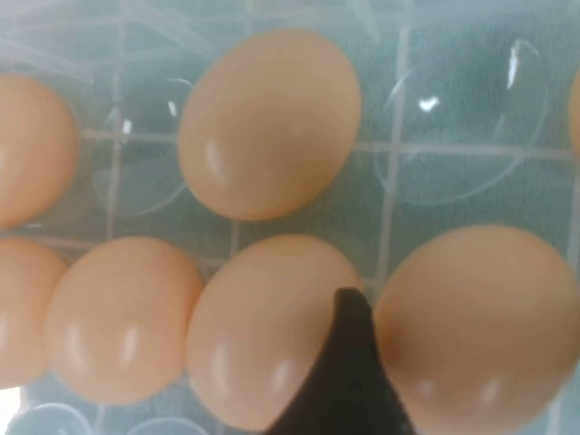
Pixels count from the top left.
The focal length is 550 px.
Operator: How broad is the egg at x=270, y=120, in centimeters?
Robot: 5.2 centimetres
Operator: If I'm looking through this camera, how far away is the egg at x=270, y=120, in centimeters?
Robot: 13.1 centimetres
